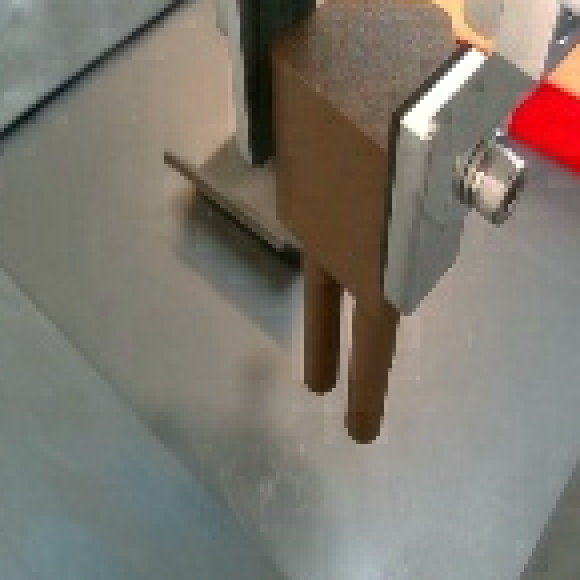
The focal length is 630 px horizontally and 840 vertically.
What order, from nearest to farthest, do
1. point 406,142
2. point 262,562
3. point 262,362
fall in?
point 406,142 < point 262,562 < point 262,362

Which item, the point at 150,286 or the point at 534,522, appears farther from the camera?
the point at 150,286

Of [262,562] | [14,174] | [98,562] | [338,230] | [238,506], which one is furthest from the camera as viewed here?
[14,174]

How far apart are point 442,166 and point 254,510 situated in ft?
0.926

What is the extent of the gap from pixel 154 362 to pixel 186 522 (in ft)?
0.384

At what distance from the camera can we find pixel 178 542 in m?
0.313

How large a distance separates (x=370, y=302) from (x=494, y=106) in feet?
0.153

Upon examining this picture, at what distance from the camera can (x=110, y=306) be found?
0.454m

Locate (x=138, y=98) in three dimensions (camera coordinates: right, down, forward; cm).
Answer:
(-13.9, -13.2, 58.0)

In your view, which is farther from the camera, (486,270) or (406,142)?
(486,270)

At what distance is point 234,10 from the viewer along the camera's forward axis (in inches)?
5.01

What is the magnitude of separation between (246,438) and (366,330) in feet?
0.796

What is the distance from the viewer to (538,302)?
1.378 feet

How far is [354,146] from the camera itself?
121 mm

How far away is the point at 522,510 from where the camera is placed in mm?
348

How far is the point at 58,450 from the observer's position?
1.077 feet

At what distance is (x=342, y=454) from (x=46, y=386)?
17.8cm

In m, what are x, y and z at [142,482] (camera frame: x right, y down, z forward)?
(-0.080, 0.078, 0.339)

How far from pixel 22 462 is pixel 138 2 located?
1.399 feet

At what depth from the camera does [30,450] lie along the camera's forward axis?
318 millimetres

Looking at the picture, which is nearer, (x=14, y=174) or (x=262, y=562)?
(x=262, y=562)

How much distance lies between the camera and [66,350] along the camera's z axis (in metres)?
0.415

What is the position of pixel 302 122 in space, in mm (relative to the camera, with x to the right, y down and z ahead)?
(3, -27, 134)
